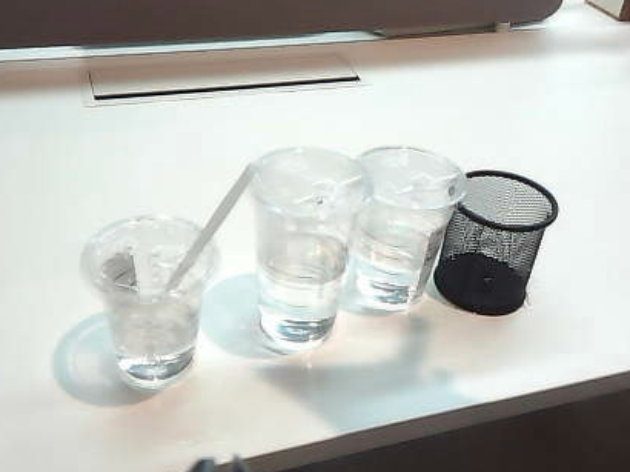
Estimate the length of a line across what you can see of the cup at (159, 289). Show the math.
Real size ≈ 12.3 cm
Edge pixels: (134, 217), (187, 368)
Size in the image = √((187 - 134)² + (368 - 217)²) = 160 px
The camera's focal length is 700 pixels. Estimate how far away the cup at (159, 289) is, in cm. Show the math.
Distance from the camera = focal length · real size / size in the image = 700 · 12.3 / 160 = 53.8 cm
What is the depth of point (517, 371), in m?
0.572
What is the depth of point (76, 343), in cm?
56.7
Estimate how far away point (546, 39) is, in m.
1.198
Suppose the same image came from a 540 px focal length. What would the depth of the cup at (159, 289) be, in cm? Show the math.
Distance from the camera = focal length · real size / size in the image = 540 · 12.3 / 160 = 41.5 cm
